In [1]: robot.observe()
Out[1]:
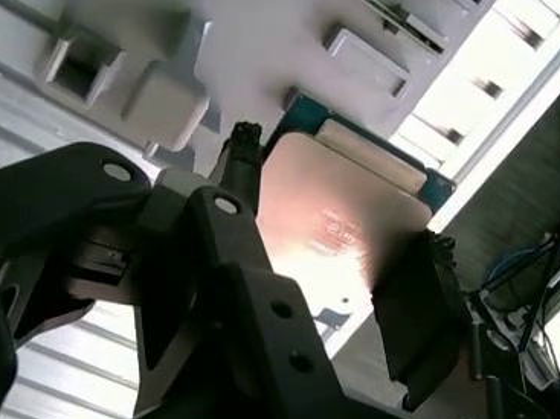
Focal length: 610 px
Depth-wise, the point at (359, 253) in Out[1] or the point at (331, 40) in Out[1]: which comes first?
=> the point at (359, 253) in Out[1]
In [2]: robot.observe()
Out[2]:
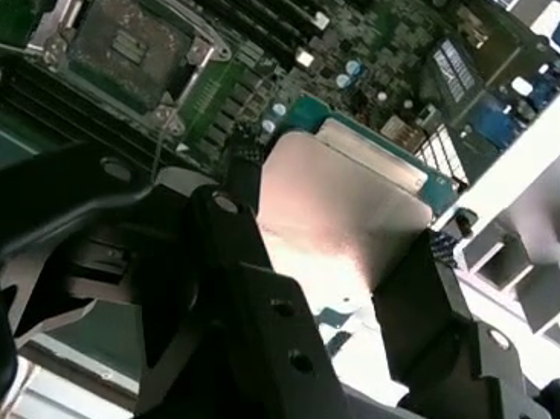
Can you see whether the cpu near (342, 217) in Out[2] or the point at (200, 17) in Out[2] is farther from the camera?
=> the point at (200, 17) in Out[2]
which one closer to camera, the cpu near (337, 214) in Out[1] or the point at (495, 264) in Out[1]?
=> the cpu near (337, 214) in Out[1]
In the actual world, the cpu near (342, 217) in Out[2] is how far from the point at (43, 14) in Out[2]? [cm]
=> around 26.7 centimetres
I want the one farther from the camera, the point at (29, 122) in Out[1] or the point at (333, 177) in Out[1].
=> the point at (29, 122) in Out[1]
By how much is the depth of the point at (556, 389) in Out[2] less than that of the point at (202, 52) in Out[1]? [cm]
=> 27.7 centimetres
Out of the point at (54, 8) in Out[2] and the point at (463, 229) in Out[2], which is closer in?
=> the point at (463, 229) in Out[2]
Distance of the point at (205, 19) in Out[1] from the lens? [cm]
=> around 37.5 centimetres
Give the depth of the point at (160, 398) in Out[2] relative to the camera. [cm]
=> around 9.4 centimetres
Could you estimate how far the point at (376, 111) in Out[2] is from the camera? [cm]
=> around 36.2 centimetres
